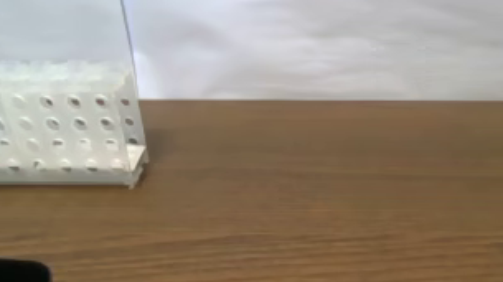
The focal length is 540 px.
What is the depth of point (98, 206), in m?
0.45
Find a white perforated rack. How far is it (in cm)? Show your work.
Position in the image: (10, 122)
Edge pixels: (16, 182), (17, 64)
Size in pixels = √((17 − 16)² + (182 − 64)²) = 118 px
True size ≈ 10.2 cm
Depth = focal length × true size / size in pixels = 540 × 10.2 / 118 = 46.7 cm
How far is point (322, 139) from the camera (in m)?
0.55
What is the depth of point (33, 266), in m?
0.31
